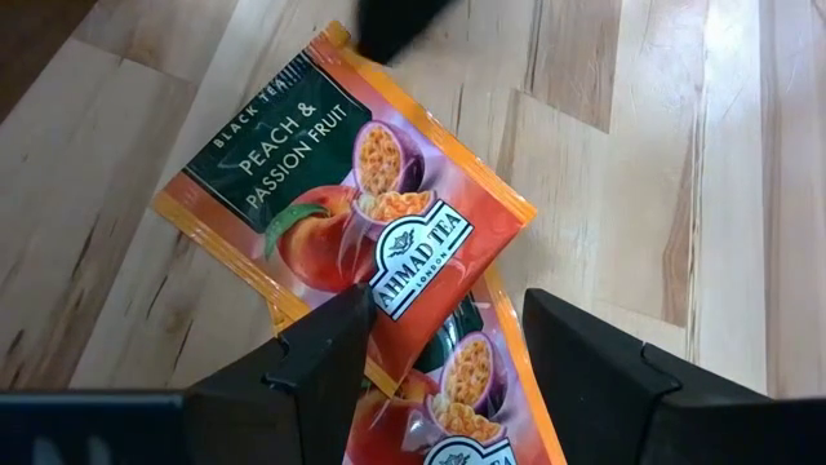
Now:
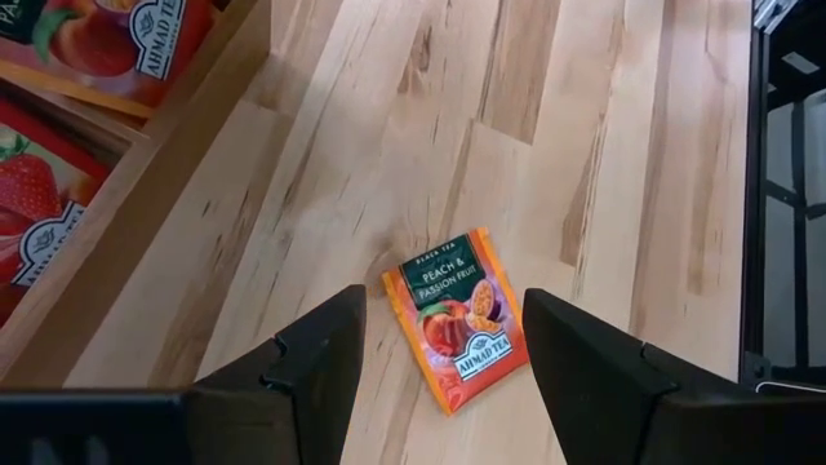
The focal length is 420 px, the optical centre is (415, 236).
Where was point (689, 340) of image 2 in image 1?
out of view
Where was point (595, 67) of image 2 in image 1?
out of view
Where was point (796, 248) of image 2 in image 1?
hidden
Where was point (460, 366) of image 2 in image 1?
out of view
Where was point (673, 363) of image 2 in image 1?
on the gripper
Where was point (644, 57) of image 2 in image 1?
out of view
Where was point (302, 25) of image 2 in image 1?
out of view
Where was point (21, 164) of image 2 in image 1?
out of view
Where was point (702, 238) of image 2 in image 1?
out of view
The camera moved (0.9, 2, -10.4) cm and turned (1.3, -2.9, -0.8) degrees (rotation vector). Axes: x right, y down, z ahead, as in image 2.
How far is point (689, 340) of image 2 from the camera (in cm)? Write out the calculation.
In image 1: out of view, so can't triangulate
Depth by eye ≈ 26.7 cm
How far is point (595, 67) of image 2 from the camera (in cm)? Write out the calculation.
In image 1: out of view, so can't triangulate
Depth by eye ≈ 28.6 cm
